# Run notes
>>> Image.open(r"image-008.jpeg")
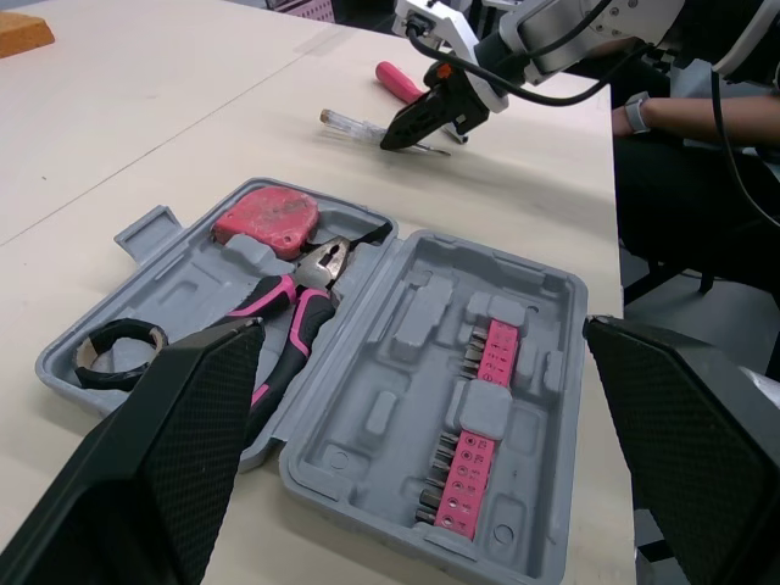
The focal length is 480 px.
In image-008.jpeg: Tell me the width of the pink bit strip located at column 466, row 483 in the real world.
17mm
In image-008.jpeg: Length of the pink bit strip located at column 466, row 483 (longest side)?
44mm
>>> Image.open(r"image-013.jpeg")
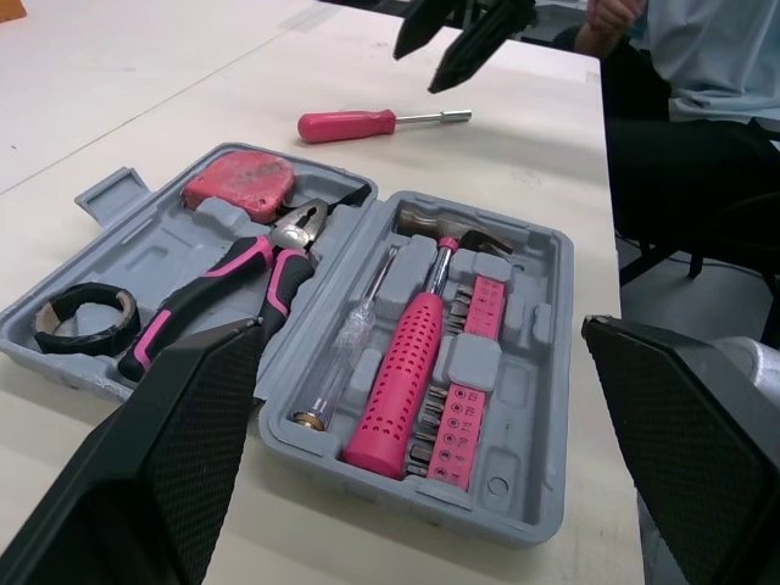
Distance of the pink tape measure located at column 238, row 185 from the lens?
299mm
